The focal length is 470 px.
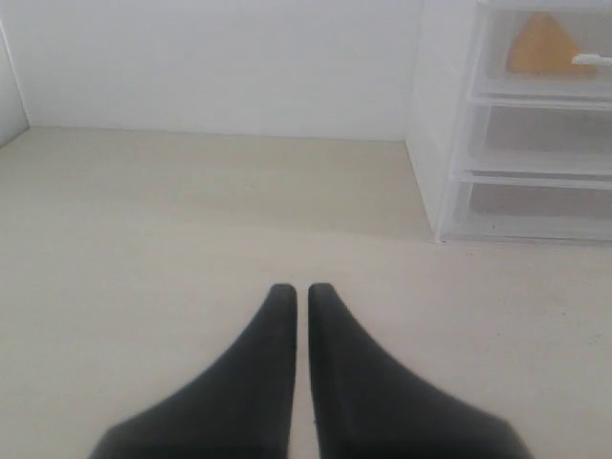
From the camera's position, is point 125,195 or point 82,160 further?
point 82,160

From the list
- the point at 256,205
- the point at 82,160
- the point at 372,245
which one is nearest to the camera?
the point at 372,245

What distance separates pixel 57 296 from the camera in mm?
399

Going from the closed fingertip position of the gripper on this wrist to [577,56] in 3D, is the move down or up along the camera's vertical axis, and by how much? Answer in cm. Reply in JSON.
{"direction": "up", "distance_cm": 15.2}

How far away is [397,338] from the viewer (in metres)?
0.362

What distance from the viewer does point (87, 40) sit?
64.3 cm

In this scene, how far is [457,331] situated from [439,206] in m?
0.134

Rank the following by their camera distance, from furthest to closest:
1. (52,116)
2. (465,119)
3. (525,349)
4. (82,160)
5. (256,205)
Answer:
1. (52,116)
2. (82,160)
3. (256,205)
4. (465,119)
5. (525,349)

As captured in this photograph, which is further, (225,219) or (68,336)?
(225,219)

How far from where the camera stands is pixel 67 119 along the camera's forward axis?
0.707 meters

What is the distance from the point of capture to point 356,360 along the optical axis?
7.6 centimetres

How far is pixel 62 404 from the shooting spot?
311mm

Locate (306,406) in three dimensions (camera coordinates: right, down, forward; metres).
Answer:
(0.000, 0.043, 0.104)

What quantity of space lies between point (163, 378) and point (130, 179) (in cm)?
31.6

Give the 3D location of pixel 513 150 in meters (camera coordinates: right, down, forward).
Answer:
(0.190, -0.052, 0.430)

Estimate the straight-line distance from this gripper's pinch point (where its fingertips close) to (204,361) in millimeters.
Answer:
247

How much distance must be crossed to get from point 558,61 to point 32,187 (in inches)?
22.10

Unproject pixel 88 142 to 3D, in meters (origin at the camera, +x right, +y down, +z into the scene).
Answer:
(-0.305, -0.093, 0.671)

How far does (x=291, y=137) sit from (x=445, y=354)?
424 millimetres

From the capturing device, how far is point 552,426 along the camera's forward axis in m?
0.301

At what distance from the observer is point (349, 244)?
1.531ft

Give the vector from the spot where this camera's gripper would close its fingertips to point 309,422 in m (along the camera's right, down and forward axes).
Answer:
(0.002, 0.102, 0.177)

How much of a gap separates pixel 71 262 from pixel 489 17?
16.37 inches

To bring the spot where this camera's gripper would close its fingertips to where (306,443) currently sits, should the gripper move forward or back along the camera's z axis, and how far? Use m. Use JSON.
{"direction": "forward", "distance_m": 0.167}

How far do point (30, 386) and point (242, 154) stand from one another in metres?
0.390

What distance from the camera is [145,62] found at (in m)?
0.651

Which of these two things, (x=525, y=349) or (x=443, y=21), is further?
(x=443, y=21)
